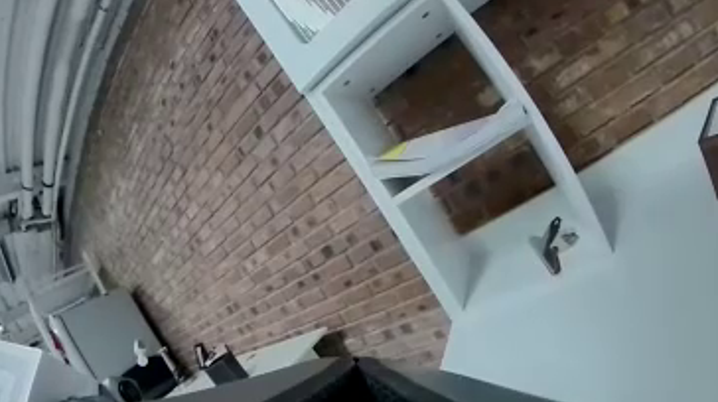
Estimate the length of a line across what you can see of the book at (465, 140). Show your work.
Real size ≈ 25.1 cm
Endpoints: (376, 175), (525, 118)
Size in the image = √((525 - 376)² + (175 - 118)²) = 160 px
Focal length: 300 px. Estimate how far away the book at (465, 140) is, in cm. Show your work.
Depth = focal length · real size / size in the image = 300 · 25.1 / 160 = 47.1 cm
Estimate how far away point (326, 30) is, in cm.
47.0
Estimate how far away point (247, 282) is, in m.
1.235
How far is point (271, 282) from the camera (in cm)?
117.0
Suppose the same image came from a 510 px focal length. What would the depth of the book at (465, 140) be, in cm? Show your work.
Depth = focal length · real size / size in the image = 510 · 25.1 / 160 = 80.0 cm
